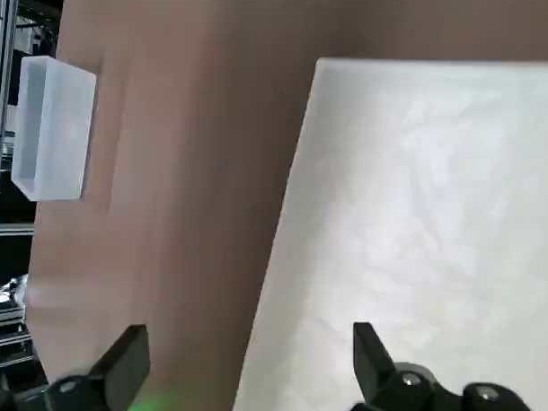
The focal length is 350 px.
what depth is the spot at pixel (523, 341) at
[cm] Tell me briefly. Answer: It's roughly 24.6 centimeters from the lens.
Taking 26 centimeters as the threshold, is the spot at pixel (152, 285) beyond it from the camera? Answer yes or no. Answer: Yes
camera to the spot at pixel (386, 195) distance pls
[cm] Tell me briefly. Answer: It's roughly 31.4 centimeters from the lens.
How far from the camera would you say the spot at pixel (96, 207) is (cm)? Tell me briefly. Answer: About 73.2 centimeters.
delta depth the spot at pixel (149, 249) vs the spot at pixel (379, 376) (cm)? Tell me briefly. Answer: About 47.9 centimeters further away.
Give the depth of the spot at pixel (264, 203) relative to the camera. [cm] Tell me briefly. Answer: About 41.3 centimeters.
Work out how far the spot at pixel (96, 207) is from the spot at pixel (149, 249). [cm] Tell me briefly. Answer: The distance is about 23.4 centimeters.
what is distance between the spot at pixel (379, 376) and the spot at pixel (264, 203)
[cm] Tell me briefly. Answer: The distance is about 31.7 centimeters.
